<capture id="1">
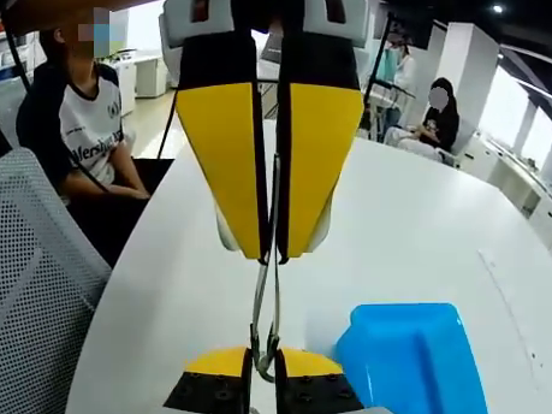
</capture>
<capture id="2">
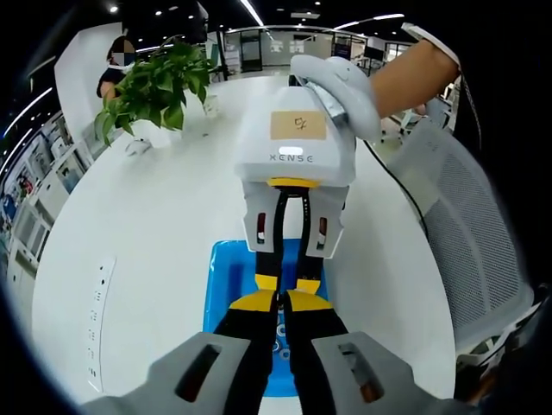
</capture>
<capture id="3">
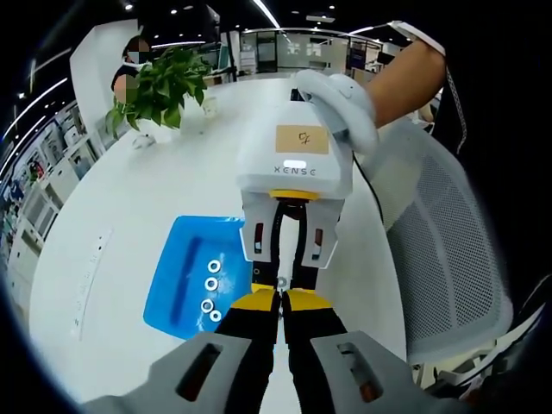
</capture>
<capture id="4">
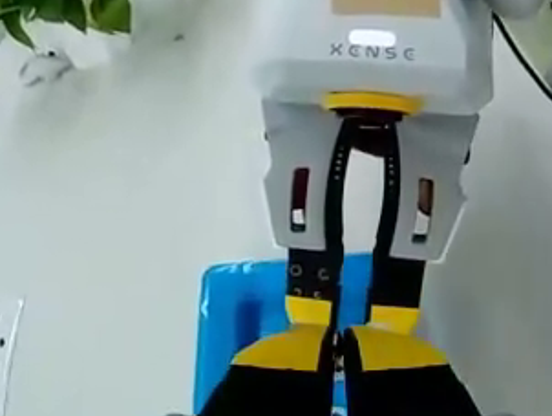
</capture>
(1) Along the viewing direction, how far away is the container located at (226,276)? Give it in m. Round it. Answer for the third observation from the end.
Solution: 0.21 m.
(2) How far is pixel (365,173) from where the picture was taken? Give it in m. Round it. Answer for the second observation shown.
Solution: 0.36 m.
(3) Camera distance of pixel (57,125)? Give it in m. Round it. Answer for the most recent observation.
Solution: 0.49 m.
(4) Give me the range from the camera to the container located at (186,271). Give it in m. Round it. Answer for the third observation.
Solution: 0.24 m.
